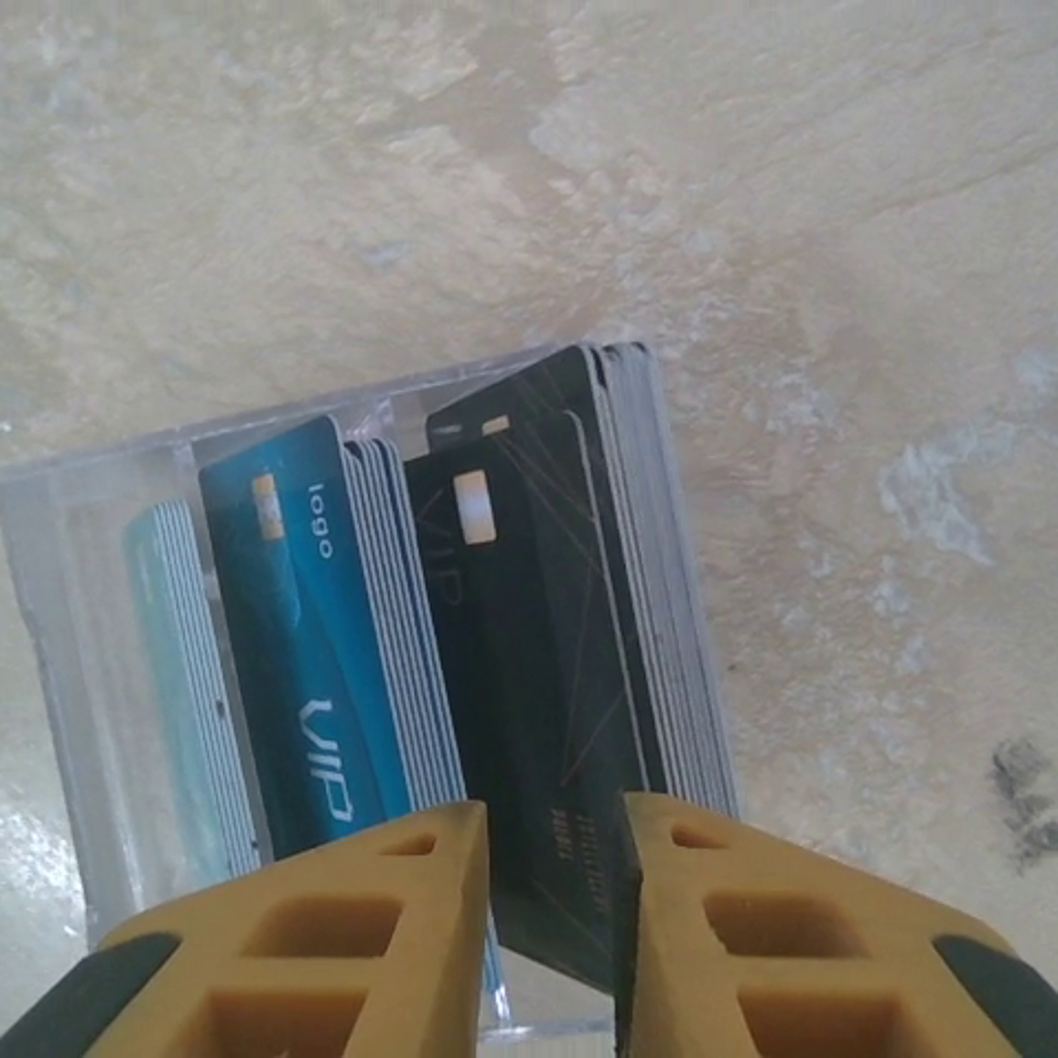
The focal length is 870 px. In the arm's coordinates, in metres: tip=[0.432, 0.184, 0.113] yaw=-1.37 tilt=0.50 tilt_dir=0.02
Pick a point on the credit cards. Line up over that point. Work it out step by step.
Credit cards: at (514, 664)
Spot straight below the gripper: (537, 765)
Offset right in the image ≈ -0.003 m
Offset up in the image ≈ 0.014 m
Image right, in the arm's axes = (cos(yaw), sin(yaw)) = (cos(-1.37), sin(-1.37)) = (0.199, -0.980)
Image up, in the arm's axes = (-sin(yaw), cos(yaw)) = (0.980, 0.199)
Move = offset right × image right + offset up × image up = -0.003 × (0.199, -0.980) + 0.014 × (0.980, 0.199) = (0.013, 0.006) m
New position = tip + move = (0.432, 0.184) + (0.013, 0.006) = (0.445, 0.190) m
Distance to move = √(0.013² + 0.006²) = 0.014 m
Lined up before the move (within 0.02 m)? 0.014 < 0.02, so yes
